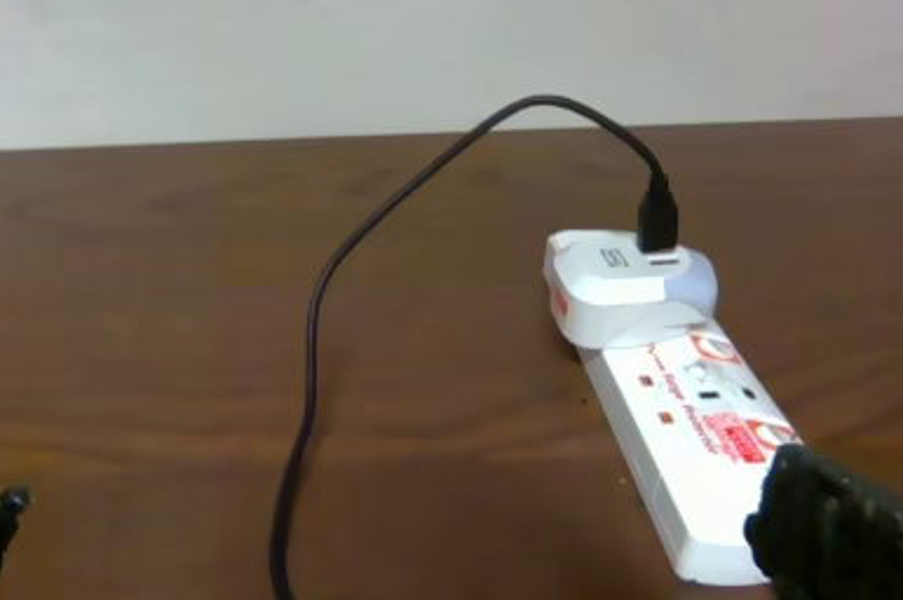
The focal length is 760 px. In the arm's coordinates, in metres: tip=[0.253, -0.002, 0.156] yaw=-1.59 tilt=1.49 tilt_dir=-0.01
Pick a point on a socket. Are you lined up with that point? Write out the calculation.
Socket: at (697, 451)
Where the gripper would land, going straight down: below the image
Gap right in the image: about 0.122 m
Gap up in the image: about 0.149 m
Image right, in the arm's axes = (cos(yaw), sin(yaw)) = (cos(-1.59), sin(-1.59)) = (-0.019, -1.000)
Image up, in the arm's axes = (-sin(yaw), cos(yaw)) = (1.000, -0.019)
Move = gap right * image right + gap up * image up = 0.122 * (-0.019, -1.000) + 0.149 * (1.000, -0.019) = (0.147, -0.125) m
Goal = tip + move = (0.253, -0.002) + (0.147, -0.125) = (0.400, -0.127) m
Length of the move = sqrt(0.147^2 + (-0.125)^2) = 0.193 m
Lined up (within 0.02 m)? 0.193 >= 0.02, so no
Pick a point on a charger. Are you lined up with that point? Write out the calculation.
Charger: at (622, 284)
Where the gripper would land, going straight down: below the image
Gap right in the image: about 0.109 m
Gap up in the image: about 0.216 m
Image right, in the arm's axes = (cos(yaw), sin(yaw)) = (cos(-1.59), sin(-1.59)) = (-0.019, -1.000)
Image up, in the arm's axes = (-sin(yaw), cos(yaw)) = (1.000, -0.019)
Move = gap right * image right + gap up * image up = 0.109 * (-0.019, -1.000) + 0.216 * (1.000, -0.019) = (0.214, -0.113) m
Goal = tip + move = (0.253, -0.002) + (0.214, -0.113) = (0.467, -0.115) m
Length of the move = sqrt(0.214^2 + (-0.113)^2) = 0.242 m
Lined up (within 0.02 m)? 0.242 >= 0.02, so no
